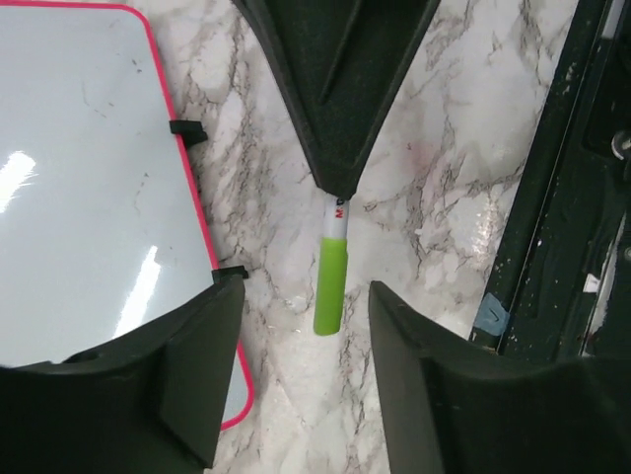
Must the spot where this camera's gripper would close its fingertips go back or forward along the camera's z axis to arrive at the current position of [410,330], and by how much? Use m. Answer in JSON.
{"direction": "back", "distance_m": 0.057}

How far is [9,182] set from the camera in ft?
1.021

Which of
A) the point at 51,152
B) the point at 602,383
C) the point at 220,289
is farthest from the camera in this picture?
the point at 51,152

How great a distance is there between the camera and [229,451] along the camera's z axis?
36.1cm

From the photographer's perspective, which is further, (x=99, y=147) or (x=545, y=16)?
(x=545, y=16)

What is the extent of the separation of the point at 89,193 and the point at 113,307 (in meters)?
0.102

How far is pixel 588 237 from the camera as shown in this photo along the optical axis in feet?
1.130

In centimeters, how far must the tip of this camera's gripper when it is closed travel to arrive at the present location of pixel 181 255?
22.9

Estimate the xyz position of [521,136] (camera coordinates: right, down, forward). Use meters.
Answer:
(0.192, -0.099, 0.362)

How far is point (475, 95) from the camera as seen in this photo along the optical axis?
0.372 m

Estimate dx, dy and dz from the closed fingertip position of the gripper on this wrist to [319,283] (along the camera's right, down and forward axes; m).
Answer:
(0.007, -0.001, 0.013)

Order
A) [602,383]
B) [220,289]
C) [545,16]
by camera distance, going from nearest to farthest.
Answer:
1. [602,383]
2. [220,289]
3. [545,16]

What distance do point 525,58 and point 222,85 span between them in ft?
1.002

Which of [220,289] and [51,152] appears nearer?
[220,289]

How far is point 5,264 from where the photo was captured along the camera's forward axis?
0.296 meters

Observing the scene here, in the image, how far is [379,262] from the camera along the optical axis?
36.5cm

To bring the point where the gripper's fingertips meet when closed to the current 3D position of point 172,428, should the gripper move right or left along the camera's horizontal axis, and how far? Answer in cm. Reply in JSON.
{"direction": "left", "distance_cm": 2.4}

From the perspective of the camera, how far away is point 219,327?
0.112m

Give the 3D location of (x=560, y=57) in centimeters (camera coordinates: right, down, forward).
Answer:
(23.3, -17.6, 36.7)

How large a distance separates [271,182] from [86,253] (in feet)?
0.577

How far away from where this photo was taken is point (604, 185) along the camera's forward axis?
1.138 ft

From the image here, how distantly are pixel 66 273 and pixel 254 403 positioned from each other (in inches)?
7.85

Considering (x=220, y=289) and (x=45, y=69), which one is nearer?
(x=220, y=289)

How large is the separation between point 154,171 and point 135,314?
13.1 centimetres

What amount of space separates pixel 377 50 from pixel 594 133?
323 millimetres

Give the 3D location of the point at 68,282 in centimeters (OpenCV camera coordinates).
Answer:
(-20.1, 3.3, 30.8)

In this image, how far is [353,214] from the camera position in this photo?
0.373m
